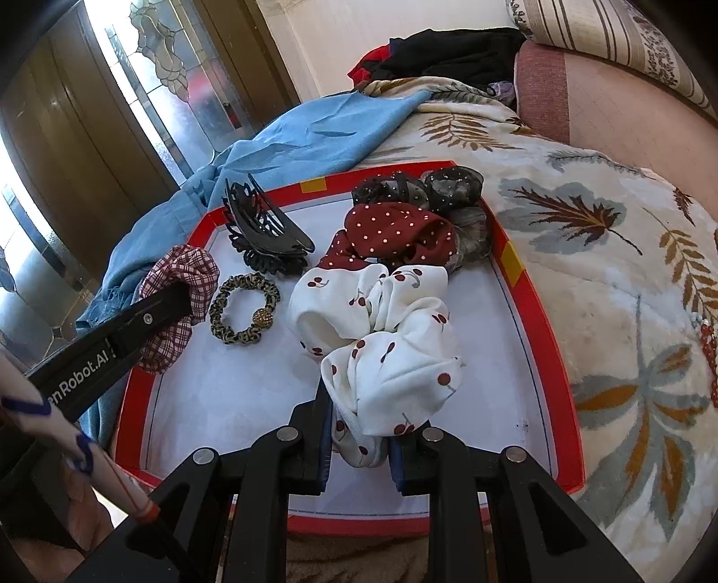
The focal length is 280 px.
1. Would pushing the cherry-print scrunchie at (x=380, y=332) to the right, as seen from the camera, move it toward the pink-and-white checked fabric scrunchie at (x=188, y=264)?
No.
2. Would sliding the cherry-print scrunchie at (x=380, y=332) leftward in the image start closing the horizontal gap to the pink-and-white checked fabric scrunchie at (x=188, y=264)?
Yes.
